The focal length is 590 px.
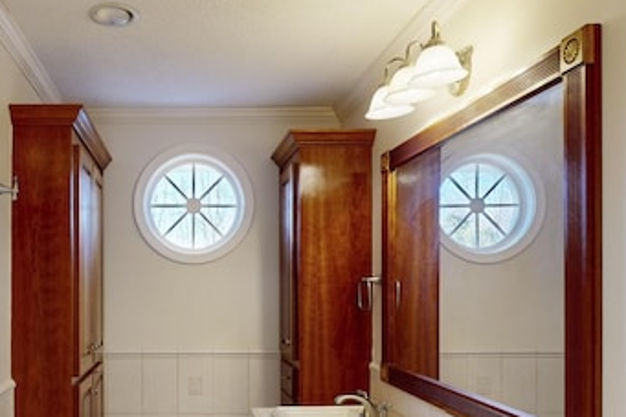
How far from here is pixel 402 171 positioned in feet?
8.38

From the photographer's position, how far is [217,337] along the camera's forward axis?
11.0 feet

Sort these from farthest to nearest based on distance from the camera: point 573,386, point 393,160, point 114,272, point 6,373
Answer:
1. point 114,272
2. point 393,160
3. point 6,373
4. point 573,386

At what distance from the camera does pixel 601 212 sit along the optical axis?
1423mm

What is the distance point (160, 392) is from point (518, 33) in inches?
99.9

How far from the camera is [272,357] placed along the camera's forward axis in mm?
3386

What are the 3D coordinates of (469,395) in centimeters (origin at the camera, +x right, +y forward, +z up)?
(48, 190, -59)

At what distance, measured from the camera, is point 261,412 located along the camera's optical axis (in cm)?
257

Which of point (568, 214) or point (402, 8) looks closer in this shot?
point (568, 214)

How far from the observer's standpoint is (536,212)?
167 cm

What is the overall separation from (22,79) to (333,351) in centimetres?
190

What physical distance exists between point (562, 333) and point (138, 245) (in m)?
2.43

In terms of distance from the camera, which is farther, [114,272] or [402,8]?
[114,272]

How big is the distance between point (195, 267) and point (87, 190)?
915 millimetres

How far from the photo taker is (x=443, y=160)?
2.21 m

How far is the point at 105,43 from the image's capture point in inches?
96.9

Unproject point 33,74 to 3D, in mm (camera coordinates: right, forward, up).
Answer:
(-1279, 2621, 616)

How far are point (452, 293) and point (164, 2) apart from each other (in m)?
1.44

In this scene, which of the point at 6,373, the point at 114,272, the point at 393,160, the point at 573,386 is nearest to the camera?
the point at 573,386

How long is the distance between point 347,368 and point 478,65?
1496 millimetres

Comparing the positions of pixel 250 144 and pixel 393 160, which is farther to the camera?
pixel 250 144

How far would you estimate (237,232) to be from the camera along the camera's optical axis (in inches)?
136

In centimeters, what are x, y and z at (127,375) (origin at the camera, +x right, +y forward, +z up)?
(-108, 322, -97)
